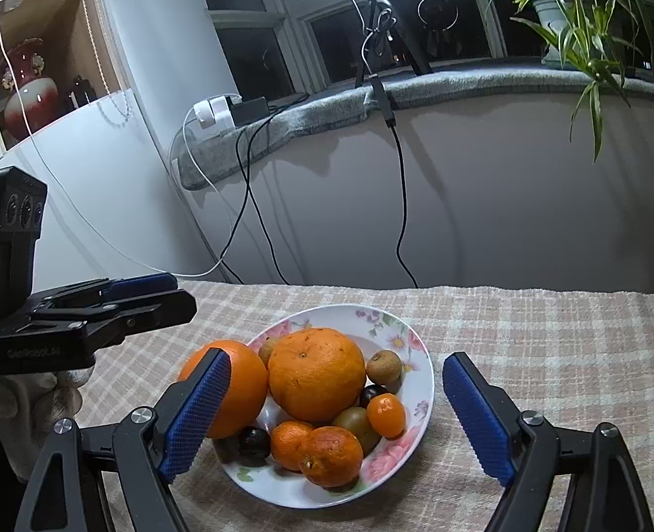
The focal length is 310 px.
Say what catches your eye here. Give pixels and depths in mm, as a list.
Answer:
- checked-cloth worktop (555, 356): 186 mm
- flowered plate (419, 370): 198 mm
- rough orange (316, 373): 188 mm

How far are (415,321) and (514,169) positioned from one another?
0.234 metres

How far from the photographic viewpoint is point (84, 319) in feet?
0.354

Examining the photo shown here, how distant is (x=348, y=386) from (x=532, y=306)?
0.187 m

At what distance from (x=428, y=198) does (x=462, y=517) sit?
37.3 cm

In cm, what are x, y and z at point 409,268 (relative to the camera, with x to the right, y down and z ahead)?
(13.4, 0.4, 48.7)

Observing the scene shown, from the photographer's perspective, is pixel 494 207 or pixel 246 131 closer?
pixel 494 207

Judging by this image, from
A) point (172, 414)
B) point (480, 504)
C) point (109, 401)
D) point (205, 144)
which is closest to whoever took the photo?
point (172, 414)

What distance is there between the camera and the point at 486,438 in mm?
71

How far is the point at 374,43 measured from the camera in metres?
0.328

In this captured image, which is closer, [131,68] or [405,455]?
[405,455]

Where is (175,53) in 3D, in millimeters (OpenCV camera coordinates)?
(-365, -509, 531)

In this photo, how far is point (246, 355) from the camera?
0.201 meters

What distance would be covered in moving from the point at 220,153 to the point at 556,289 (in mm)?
607

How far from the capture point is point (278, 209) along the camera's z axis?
52.9 centimetres

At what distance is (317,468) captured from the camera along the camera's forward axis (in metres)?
0.140

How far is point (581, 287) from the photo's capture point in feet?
1.154

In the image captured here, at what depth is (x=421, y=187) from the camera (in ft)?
1.287
